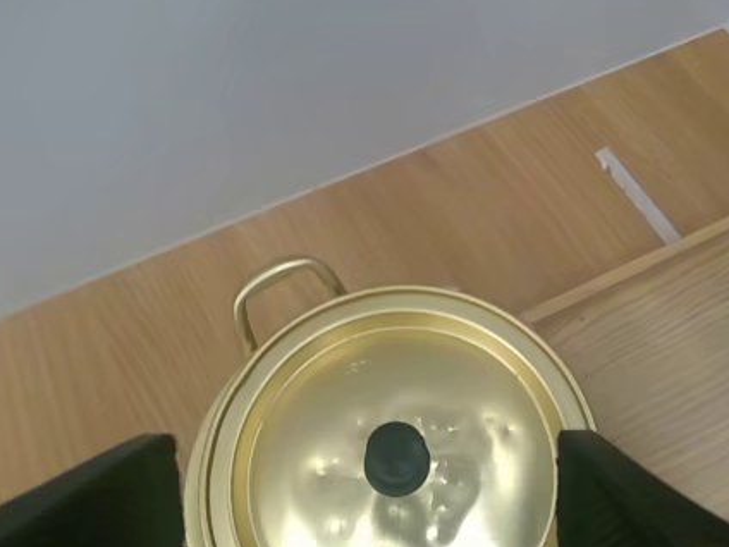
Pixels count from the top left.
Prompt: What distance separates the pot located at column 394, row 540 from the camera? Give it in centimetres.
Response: 27 cm

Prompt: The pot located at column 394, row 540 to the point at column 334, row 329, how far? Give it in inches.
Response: 4 in

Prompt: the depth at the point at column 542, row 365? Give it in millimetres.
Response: 297 mm

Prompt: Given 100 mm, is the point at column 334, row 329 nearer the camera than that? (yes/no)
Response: no

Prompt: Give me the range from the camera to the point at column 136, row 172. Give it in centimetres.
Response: 37 cm

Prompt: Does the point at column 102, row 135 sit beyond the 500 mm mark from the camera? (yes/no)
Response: no

